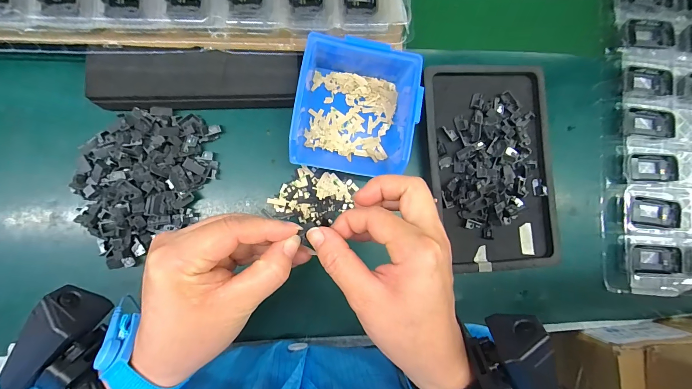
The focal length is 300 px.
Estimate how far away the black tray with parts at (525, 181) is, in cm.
36.8
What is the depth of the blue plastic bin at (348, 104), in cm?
33.7
